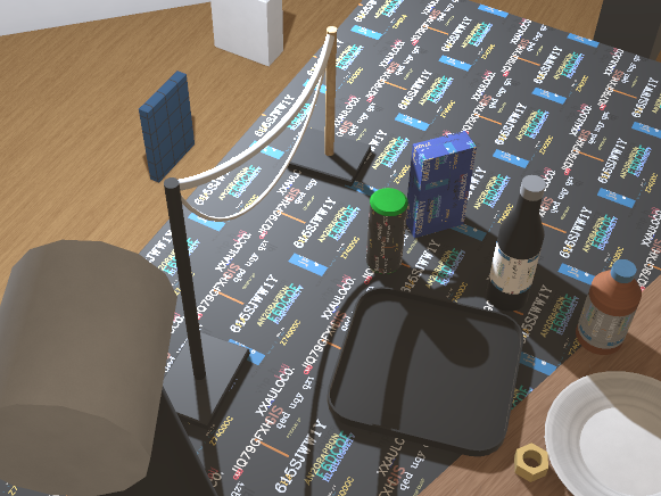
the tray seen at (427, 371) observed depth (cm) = 136
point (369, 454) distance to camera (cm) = 128
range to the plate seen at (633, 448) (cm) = 129
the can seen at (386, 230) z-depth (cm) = 140
